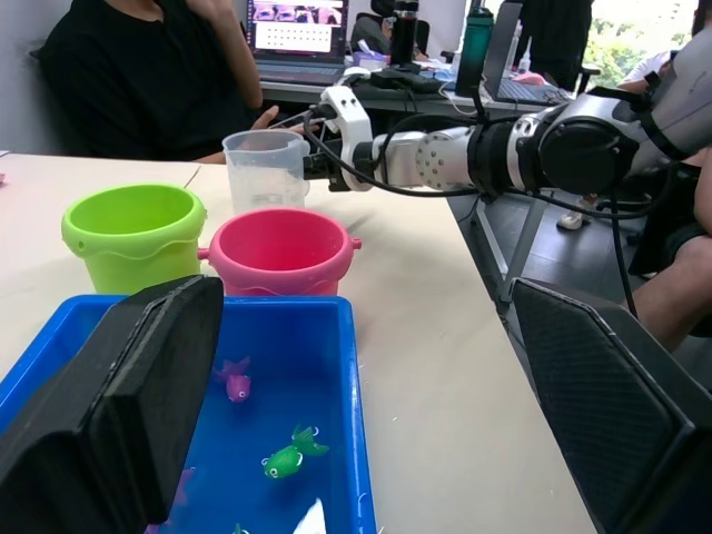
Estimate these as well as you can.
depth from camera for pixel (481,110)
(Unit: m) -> about 0.418m
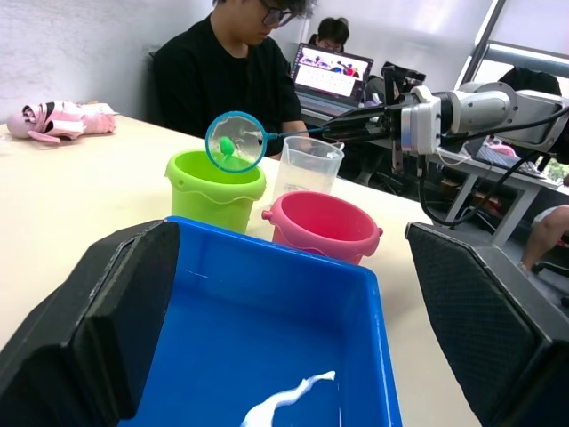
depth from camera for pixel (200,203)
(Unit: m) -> about 0.363m
